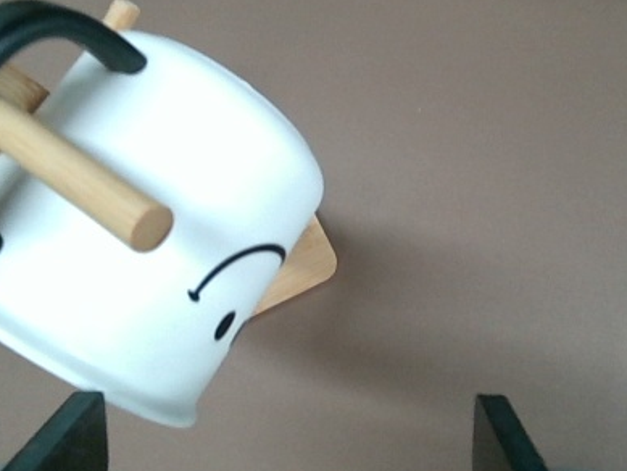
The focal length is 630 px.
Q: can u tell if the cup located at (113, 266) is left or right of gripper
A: left
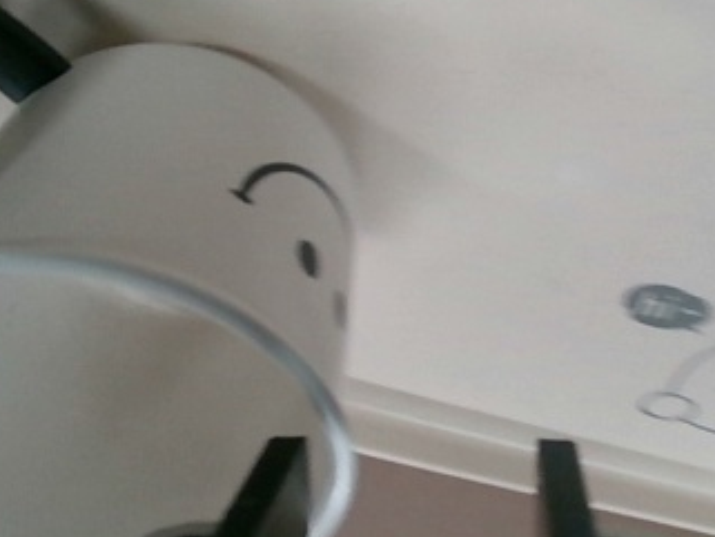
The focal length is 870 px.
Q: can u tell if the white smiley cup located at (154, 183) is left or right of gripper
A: left
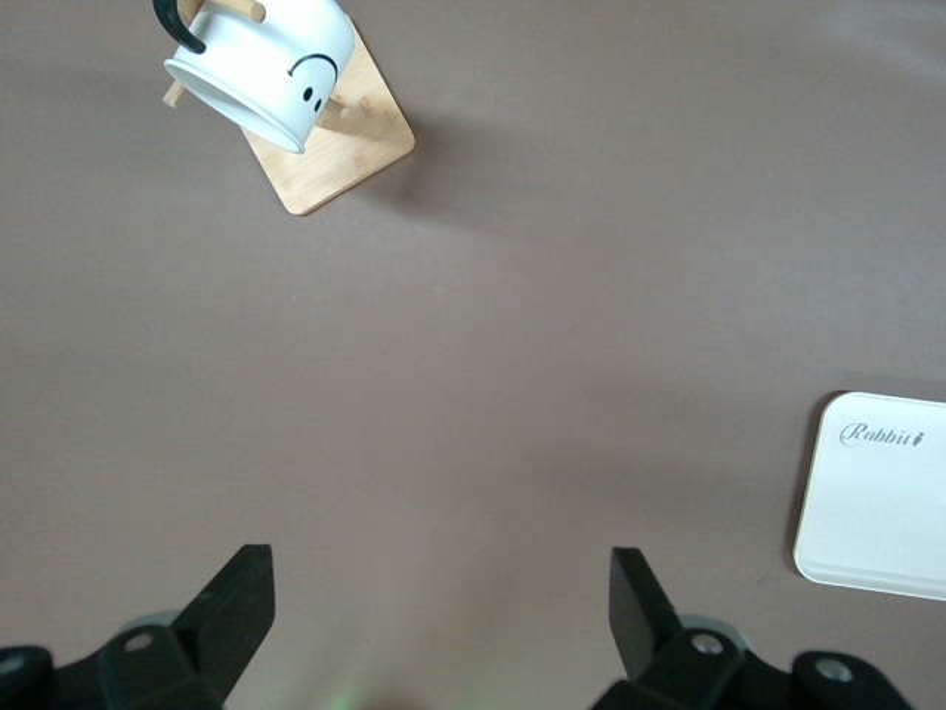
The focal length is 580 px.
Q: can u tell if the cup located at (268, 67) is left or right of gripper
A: left
